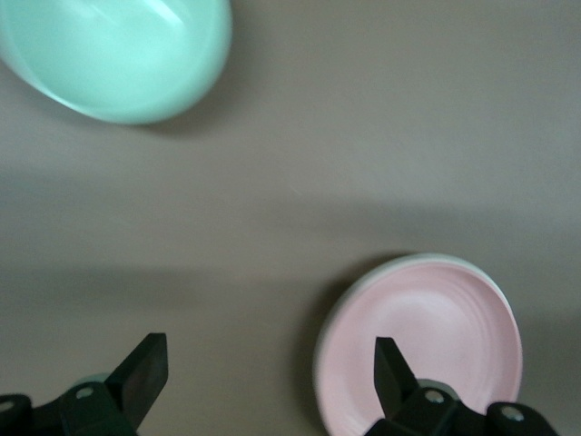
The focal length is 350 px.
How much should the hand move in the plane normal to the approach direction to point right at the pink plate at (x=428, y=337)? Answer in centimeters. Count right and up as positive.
+13.2, -5.5
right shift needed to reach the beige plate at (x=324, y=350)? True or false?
true
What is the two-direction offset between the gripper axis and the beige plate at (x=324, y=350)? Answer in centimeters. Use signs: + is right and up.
+3.6, -5.3
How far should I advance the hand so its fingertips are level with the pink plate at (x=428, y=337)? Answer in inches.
5.9
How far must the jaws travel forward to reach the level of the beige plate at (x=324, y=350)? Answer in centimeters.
11.9
